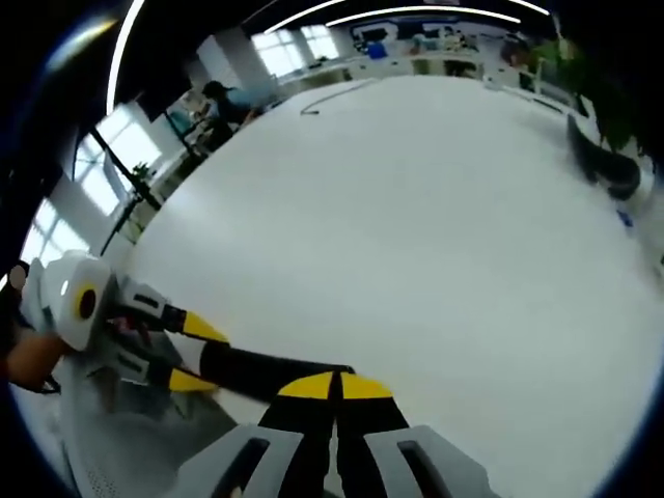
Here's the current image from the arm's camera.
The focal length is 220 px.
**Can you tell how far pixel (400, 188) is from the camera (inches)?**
9.2in

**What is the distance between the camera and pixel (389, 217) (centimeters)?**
21.4cm

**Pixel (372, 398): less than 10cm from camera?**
Yes

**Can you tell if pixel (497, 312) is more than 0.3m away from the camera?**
No

